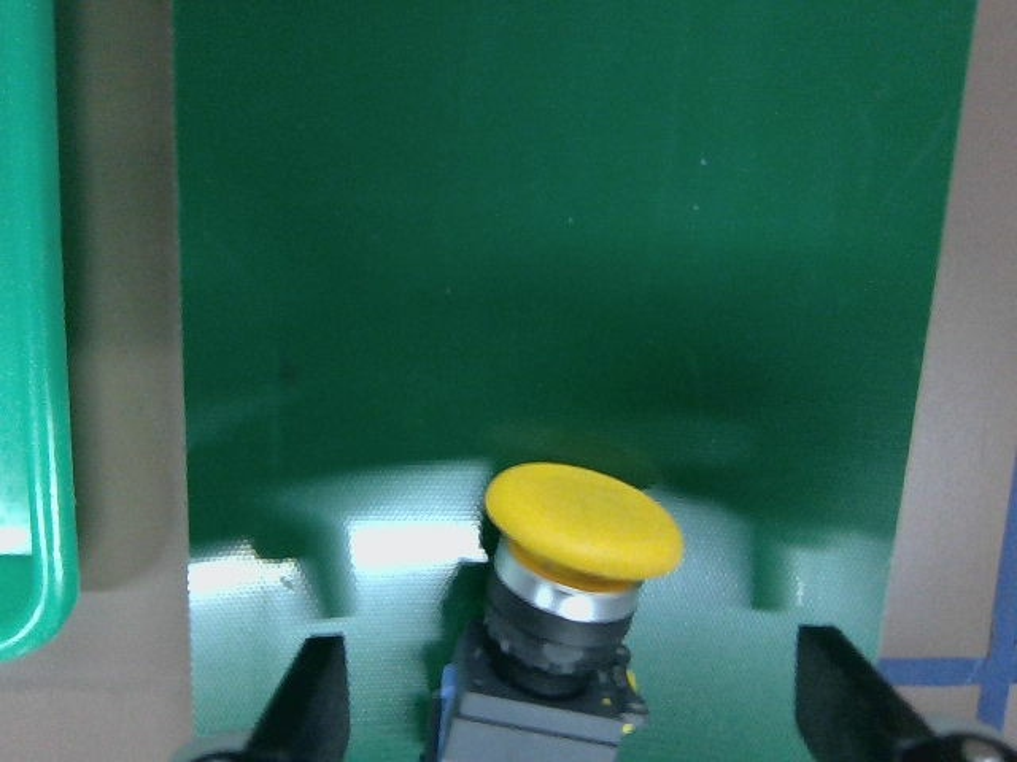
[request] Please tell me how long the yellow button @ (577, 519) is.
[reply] Estimated 38 millimetres.
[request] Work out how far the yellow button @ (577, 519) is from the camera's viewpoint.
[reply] Maybe 138 millimetres.
